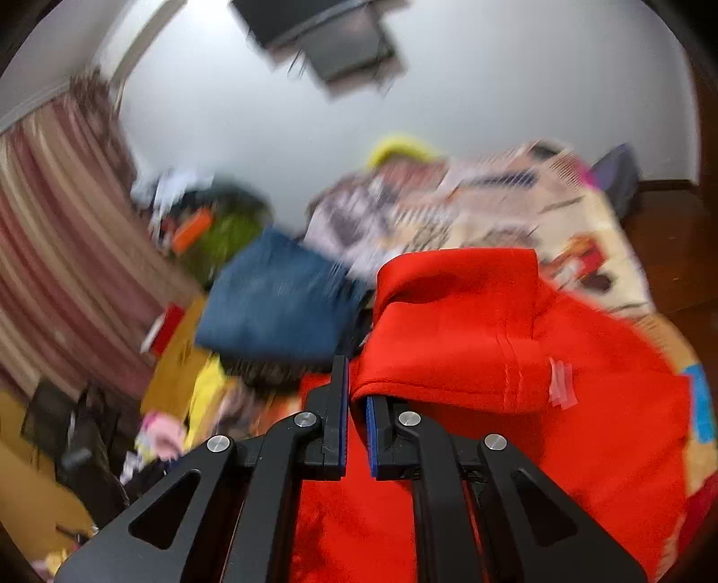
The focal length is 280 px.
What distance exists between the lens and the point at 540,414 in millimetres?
182

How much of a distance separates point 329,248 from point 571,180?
621 mm

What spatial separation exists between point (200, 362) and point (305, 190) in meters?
1.176

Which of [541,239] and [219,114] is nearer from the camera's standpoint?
[541,239]

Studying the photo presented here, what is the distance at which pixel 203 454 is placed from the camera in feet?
0.203

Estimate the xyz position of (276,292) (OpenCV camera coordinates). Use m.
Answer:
(-0.118, -0.008, 0.431)

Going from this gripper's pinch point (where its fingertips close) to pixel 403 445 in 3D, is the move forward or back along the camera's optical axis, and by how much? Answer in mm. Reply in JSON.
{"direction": "back", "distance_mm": 55}

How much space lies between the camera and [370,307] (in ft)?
1.514

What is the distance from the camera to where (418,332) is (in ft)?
0.459

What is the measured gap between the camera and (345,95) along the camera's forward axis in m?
1.085

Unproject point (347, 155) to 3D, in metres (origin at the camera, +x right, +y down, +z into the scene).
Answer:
(-0.017, -0.759, 1.337)

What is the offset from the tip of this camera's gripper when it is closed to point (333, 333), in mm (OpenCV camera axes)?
(-24, 11, 233)

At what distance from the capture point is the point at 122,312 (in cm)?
123.1

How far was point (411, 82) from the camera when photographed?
3.186 feet

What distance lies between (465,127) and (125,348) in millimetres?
2195

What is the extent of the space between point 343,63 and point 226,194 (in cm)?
96.1

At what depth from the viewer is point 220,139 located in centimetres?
134.8

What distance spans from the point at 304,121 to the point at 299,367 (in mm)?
1337

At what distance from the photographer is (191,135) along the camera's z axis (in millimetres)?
1330

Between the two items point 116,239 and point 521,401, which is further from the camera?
point 116,239

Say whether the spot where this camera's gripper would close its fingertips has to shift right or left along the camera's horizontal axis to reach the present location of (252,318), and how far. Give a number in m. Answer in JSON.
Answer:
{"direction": "left", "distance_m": 0.144}

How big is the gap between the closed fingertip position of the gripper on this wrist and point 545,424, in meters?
0.188

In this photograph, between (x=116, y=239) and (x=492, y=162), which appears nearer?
(x=492, y=162)

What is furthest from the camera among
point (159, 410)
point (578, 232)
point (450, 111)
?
point (450, 111)

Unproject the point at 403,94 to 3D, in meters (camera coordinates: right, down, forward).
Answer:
(0.252, -0.960, 1.026)

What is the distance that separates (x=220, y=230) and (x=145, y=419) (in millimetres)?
1147

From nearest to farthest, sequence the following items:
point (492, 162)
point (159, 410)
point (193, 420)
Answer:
1. point (193, 420)
2. point (492, 162)
3. point (159, 410)
